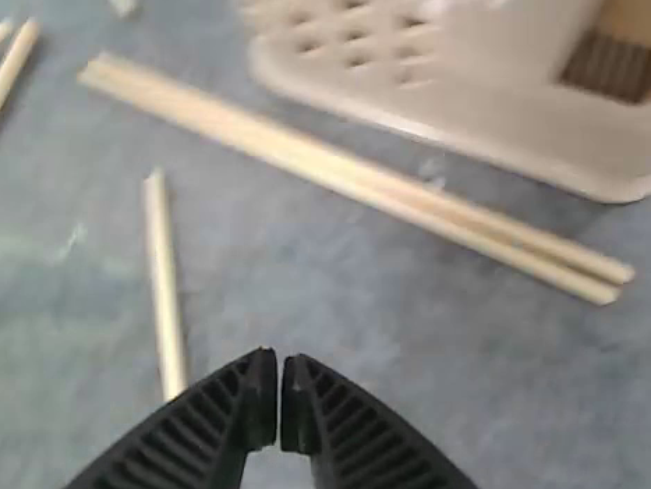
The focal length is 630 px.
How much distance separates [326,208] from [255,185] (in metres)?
0.03

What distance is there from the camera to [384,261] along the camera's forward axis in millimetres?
209

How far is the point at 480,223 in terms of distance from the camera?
205 millimetres

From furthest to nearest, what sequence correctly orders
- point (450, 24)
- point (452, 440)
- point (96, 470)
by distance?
point (452, 440), point (450, 24), point (96, 470)

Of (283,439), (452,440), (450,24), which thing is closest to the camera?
(283,439)

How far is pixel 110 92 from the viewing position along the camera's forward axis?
0.23 metres

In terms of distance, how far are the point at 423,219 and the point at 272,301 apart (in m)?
0.06

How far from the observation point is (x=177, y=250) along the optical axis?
216 mm

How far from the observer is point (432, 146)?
0.21 meters

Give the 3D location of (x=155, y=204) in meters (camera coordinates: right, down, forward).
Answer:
(-0.059, -0.014, 0.220)

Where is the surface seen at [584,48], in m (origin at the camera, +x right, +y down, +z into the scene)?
(0.060, -0.045, 0.150)

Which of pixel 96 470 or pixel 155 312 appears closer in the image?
pixel 96 470

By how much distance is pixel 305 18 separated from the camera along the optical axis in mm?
173

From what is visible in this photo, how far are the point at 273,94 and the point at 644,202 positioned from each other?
0.416 feet

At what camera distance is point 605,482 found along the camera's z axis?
7.53 inches

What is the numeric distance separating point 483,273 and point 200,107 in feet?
0.36

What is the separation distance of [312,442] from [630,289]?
0.14m

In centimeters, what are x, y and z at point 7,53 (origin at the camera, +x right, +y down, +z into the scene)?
(-11.8, -7.1, 23.4)

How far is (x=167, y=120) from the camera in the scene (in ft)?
0.74

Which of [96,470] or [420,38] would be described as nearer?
[96,470]

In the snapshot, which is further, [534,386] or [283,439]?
[534,386]

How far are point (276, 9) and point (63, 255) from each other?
0.11 meters

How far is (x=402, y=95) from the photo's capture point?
0.20 metres
